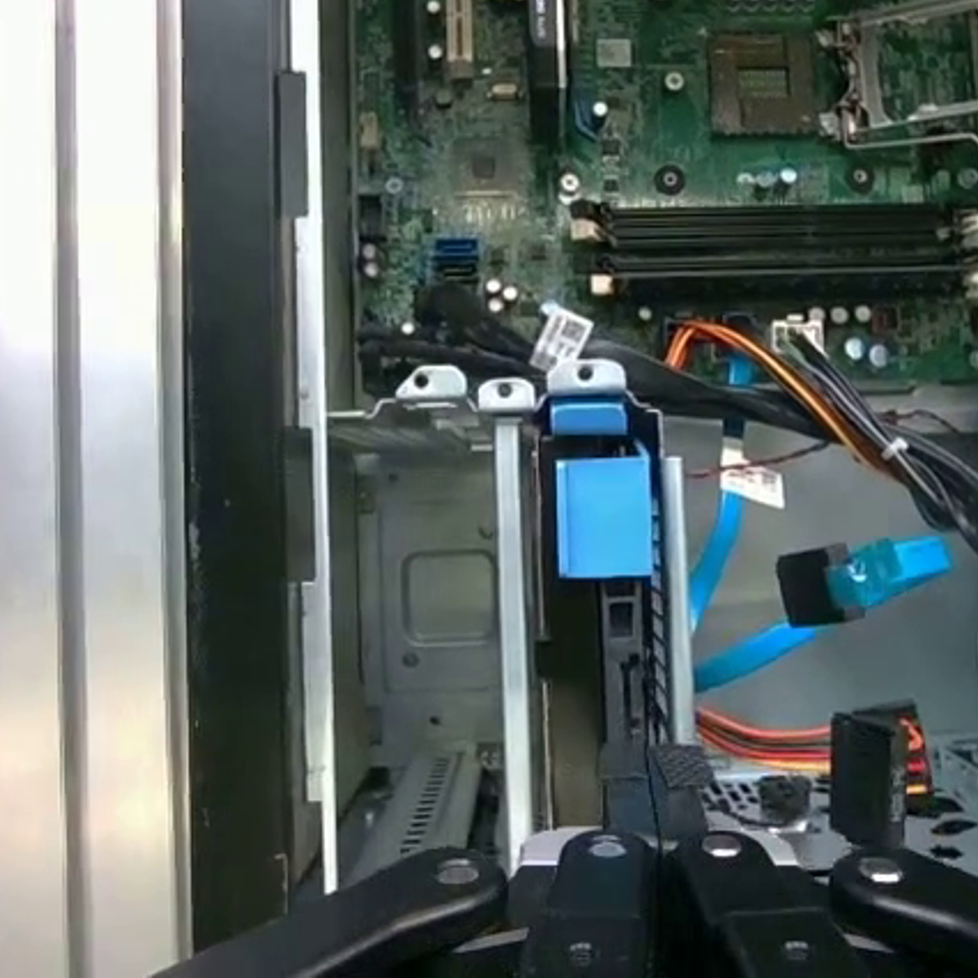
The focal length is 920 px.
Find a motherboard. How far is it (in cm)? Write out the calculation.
Location: (610, 63)
Edge pixels: (355, 131), (967, 131)
Size in pixels = 967 − 355 = 612 px
True size ≈ 23.2 cm
Depth = focal length × true size / size in pixels = 920 × 23.2 / 612 = 34.9 cm
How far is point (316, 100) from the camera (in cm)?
19.4
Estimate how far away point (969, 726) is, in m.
0.361
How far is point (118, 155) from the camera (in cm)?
36.0
